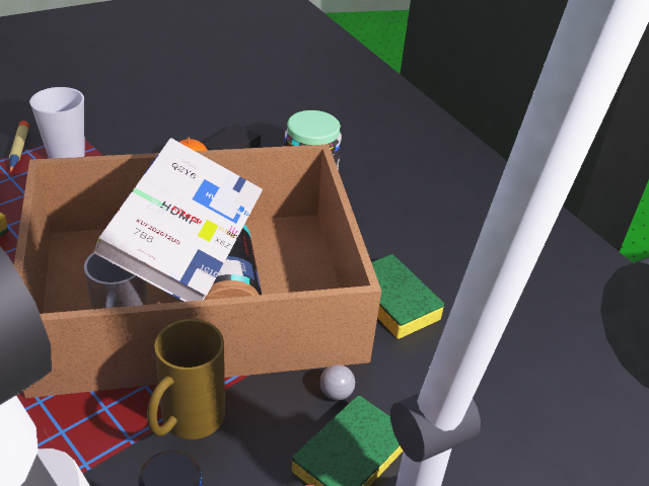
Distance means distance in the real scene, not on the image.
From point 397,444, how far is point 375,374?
0.123 m

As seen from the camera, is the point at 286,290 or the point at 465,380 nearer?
the point at 465,380

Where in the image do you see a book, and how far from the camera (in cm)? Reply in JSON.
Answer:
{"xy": [178, 223], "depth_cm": 92.5}

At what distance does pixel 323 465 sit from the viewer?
81.5cm

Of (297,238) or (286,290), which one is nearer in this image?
(286,290)

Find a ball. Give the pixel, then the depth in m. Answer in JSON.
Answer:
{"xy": [337, 382], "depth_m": 0.888}

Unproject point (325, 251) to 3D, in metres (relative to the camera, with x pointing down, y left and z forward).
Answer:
(0.012, -0.001, 1.110)

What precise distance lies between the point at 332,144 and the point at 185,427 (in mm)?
501

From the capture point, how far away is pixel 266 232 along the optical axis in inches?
44.61

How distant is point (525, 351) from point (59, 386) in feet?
1.840

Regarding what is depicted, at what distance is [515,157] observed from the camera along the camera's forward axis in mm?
476

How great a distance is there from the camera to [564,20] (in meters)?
0.415

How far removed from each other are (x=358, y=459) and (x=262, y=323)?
0.592 feet

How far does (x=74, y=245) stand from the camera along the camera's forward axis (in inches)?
42.63

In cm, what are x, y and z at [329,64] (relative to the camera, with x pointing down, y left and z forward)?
(-35.0, -0.9, 154.7)

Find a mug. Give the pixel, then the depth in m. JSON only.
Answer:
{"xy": [189, 388], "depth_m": 0.803}

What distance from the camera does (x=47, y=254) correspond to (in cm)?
105.1

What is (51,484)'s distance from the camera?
1.141 ft

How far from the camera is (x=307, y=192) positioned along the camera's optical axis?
1.143 meters

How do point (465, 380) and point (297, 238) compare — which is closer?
point (465, 380)
